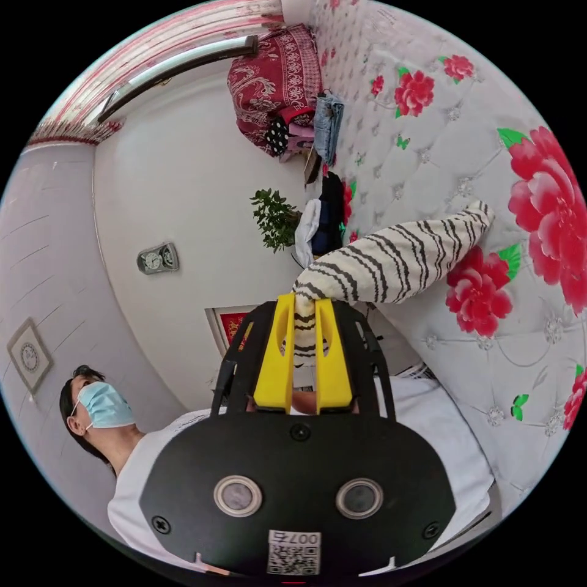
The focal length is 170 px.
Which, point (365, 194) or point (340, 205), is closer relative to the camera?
point (365, 194)

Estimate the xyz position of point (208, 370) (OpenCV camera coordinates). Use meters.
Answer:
(-1.426, 1.238, 2.624)

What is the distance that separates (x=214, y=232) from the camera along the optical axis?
171.8 centimetres

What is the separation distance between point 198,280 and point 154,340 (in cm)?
141.8

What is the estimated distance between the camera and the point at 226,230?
5.672 ft

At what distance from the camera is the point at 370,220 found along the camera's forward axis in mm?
597

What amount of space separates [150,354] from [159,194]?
252.3 cm

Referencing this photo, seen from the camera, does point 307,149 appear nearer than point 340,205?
No

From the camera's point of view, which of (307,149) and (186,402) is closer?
(307,149)

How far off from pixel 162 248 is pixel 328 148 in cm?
197.1

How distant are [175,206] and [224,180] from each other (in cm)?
63.0

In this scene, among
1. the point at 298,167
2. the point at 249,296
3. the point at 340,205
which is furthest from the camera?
the point at 249,296

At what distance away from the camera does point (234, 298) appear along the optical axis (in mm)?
2104

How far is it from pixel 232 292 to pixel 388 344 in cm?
217.7

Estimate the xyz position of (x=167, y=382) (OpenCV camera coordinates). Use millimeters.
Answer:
(-2455, 1656, 2663)

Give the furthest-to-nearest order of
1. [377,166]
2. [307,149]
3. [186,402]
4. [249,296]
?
[186,402], [249,296], [307,149], [377,166]

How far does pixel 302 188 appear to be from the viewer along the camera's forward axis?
1.624m

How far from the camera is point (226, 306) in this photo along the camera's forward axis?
213.7 centimetres

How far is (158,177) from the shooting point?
1317 millimetres

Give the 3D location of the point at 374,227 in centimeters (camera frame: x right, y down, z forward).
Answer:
(31.1, -26.6, 57.8)

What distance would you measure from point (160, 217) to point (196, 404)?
362.6 centimetres

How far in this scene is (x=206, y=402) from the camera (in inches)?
118.61

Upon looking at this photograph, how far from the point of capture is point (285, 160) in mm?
1409
